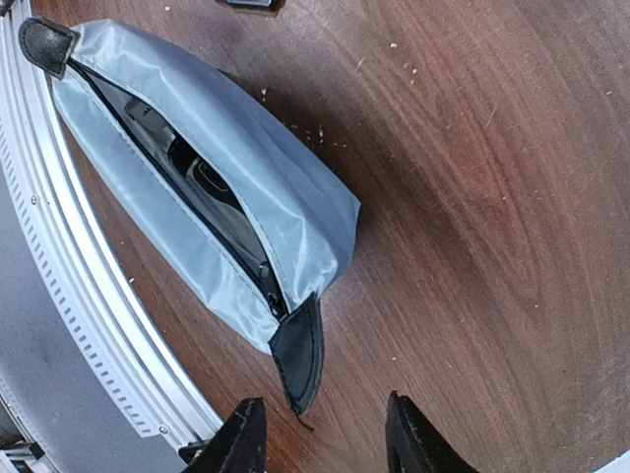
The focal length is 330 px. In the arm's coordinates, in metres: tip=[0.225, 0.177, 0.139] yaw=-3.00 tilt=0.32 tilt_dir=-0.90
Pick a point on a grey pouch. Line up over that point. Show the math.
Grey pouch: at (252, 221)
Going straight down, the gripper lands at: (357, 289)
Error right in the picture ≈ -0.035 m
Error up in the picture ≈ 0.054 m
Picture right, in the arm's axes = (cos(yaw), sin(yaw)) = (cos(-3.00), sin(-3.00)) = (-0.990, -0.141)
Picture up, in the arm's axes = (-sin(yaw), cos(yaw)) = (0.141, -0.990)
Move = error right · picture right + error up · picture up = -0.035 · (-0.990, -0.141) + 0.054 · (0.141, -0.990) = (0.042, -0.049) m
New position = tip + move = (0.225, 0.177) + (0.042, -0.049) = (0.267, 0.128) m
Length of the move = √(0.042² + (-0.049)²) = 0.065 m
Lined up to begin with (within 0.02 m)? 0.065 ≥ 0.02, so no
